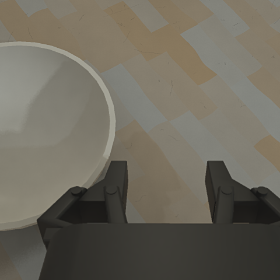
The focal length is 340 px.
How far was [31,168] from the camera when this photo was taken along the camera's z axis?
0.668 ft

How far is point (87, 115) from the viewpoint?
21.1 centimetres

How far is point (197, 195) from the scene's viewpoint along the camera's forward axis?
20.6cm

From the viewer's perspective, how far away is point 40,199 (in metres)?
0.19

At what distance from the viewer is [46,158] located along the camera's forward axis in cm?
20.7

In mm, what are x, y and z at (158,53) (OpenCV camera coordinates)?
(13, -63, 251)

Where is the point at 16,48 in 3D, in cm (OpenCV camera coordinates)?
(-7.3, -5.4, 20.5)

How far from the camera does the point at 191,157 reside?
21.7 cm

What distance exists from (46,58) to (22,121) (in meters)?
0.04

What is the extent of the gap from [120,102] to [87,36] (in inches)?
2.41

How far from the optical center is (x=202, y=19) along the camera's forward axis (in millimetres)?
268

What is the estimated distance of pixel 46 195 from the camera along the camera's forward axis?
194 millimetres

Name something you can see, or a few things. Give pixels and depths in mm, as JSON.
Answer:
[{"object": "bowl", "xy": [5, 135], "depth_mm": 212}]

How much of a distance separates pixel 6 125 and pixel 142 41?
0.11 meters
